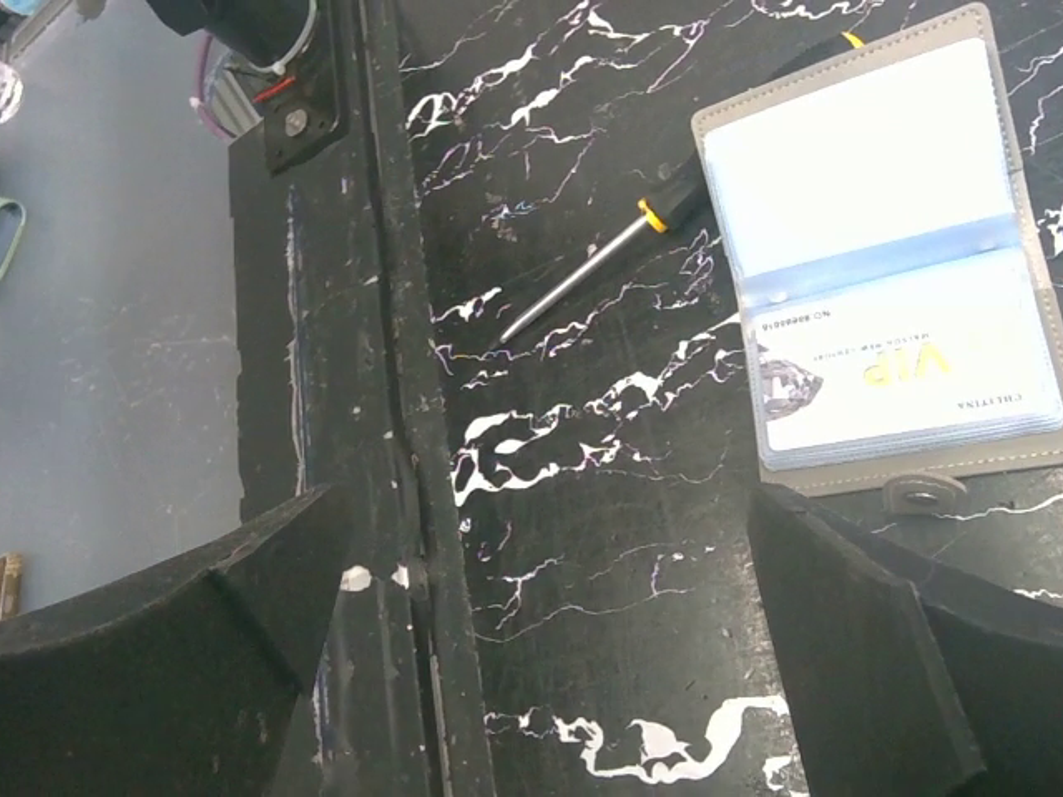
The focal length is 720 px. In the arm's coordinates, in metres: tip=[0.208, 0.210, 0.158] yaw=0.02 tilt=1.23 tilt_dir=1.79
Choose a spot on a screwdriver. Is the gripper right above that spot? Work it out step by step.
Screwdriver: pixel (676, 200)
Where the gripper would land: (739, 554)
Gap right in the image ≈ -0.007 m
Gap up in the image ≈ 0.143 m
Image right, in the arm's axes = (cos(yaw), sin(yaw)) = (cos(0.02), sin(0.02)) = (1.000, 0.020)
Image up, in the arm's axes = (-sin(yaw), cos(yaw)) = (-0.020, 1.000)
Move = gap right × image right + gap up × image up = -0.007 × (1.000, 0.020) + 0.143 × (-0.020, 1.000) = (-0.010, 0.143) m
New position = tip + move = (0.208, 0.210) + (-0.010, 0.143) = (0.198, 0.353) m
Length of the move = √((-0.010)² + 0.143²) = 0.143 m
Lined up (within 0.02 m)? 0.143 ≥ 0.02, so no
